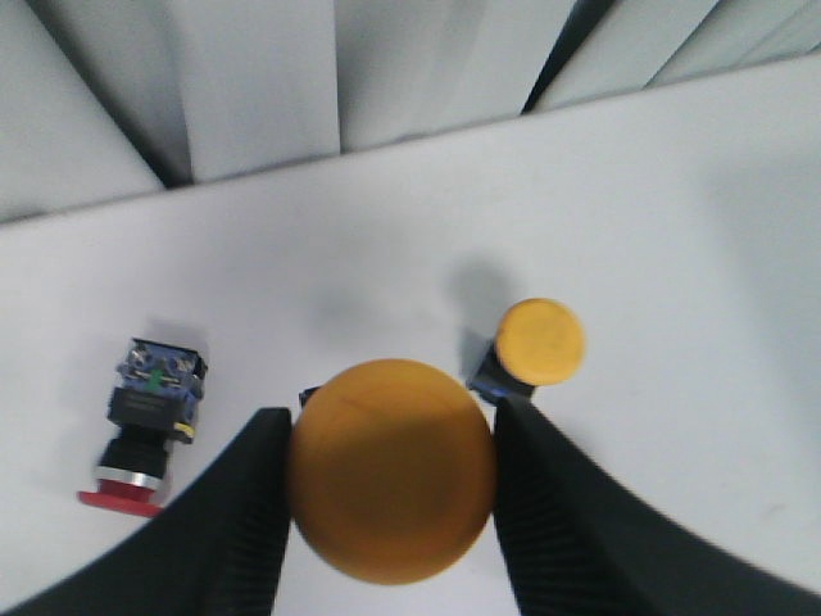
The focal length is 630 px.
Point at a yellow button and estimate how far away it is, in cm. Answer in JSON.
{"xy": [391, 470], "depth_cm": 10.4}
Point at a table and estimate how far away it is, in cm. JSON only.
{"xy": [693, 231], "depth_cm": 38.6}
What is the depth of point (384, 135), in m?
0.38
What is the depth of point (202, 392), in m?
0.33
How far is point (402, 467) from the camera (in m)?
0.10
